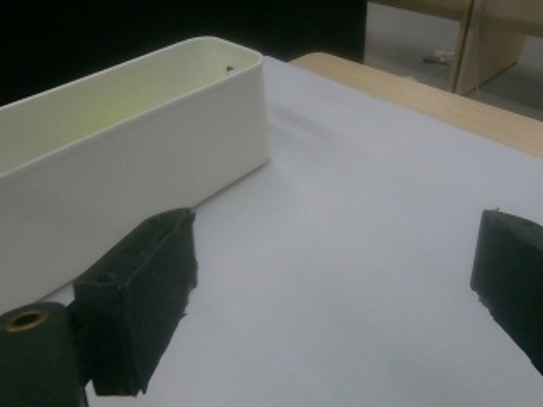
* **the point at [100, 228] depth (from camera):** 0.261 m
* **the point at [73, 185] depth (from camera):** 0.234 m
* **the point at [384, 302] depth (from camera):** 0.226 m
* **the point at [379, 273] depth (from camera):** 0.242 m
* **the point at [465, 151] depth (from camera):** 0.326 m
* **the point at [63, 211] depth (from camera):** 0.238 m
